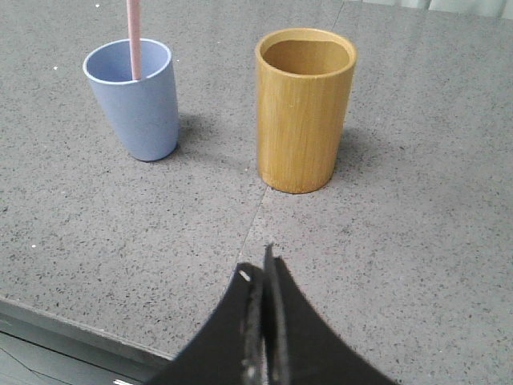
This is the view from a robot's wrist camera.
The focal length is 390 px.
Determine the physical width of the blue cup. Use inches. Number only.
2.8
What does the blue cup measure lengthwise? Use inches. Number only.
4.7
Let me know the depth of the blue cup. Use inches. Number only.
14.2
